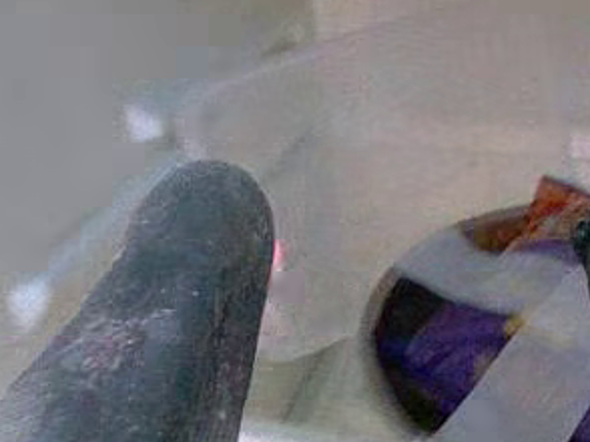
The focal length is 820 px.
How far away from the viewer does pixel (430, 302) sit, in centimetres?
28.4
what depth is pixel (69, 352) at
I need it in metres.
0.066
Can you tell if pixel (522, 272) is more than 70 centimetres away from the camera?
no
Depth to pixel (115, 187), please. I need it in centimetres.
33.3
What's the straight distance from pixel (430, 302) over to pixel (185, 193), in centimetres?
20.6
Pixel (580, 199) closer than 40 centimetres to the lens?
yes
